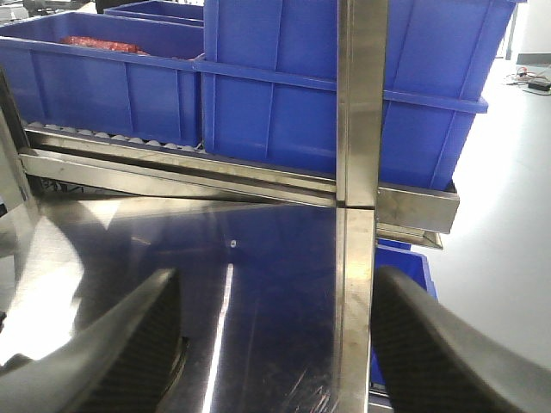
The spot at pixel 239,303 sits 0.492 metres from the camera.
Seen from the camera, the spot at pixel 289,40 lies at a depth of 0.662 metres.
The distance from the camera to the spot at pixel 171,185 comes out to 0.733 metres.
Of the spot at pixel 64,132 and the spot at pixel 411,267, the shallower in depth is the spot at pixel 64,132.
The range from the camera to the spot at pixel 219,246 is 0.595 metres.
